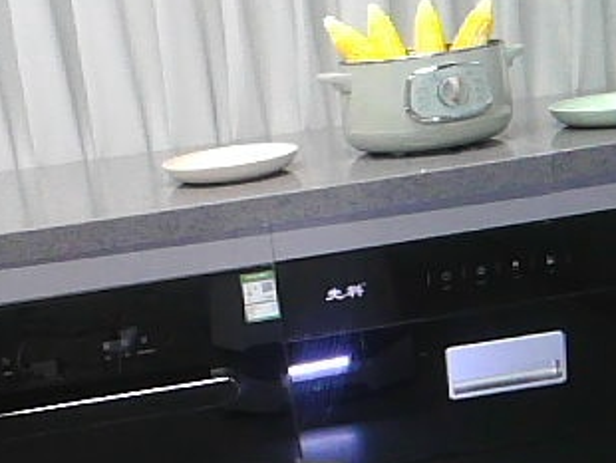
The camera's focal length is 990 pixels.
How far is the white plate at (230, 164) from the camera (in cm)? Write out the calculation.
Actual span: about 18.1 cm
Endpoints: (163, 172), (294, 157)
Span in pixels = sqrt((294 - 163)^2 + (172 - 157)^2) = 132 px
Distance from the camera = focal length * actual span / span in pixels = 990 * 18.1 / 132 = 135.8 cm
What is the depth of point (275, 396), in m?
1.315
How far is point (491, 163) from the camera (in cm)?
125.8
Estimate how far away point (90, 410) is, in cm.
127.3
